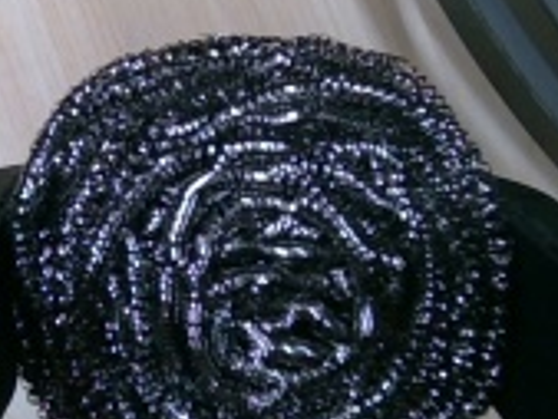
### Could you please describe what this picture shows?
A round, coiled metal scourer is seen close up between two black gripper fingers, with a pale wood-like surface behind it.

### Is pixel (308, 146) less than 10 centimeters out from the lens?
yes

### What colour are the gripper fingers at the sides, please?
Black

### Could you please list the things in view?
Metal scourer, black gripper fingers, pale wooden surface, dark curved object

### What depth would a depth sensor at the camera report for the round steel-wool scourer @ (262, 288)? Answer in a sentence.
In camera coordinates, the round steel-wool scourer @ (262, 288) has a depth of 6.5 centimeters.

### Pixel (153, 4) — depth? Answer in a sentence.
From the viewpoint of this photo, pixel (153, 4) is 16.6 centimeters away.

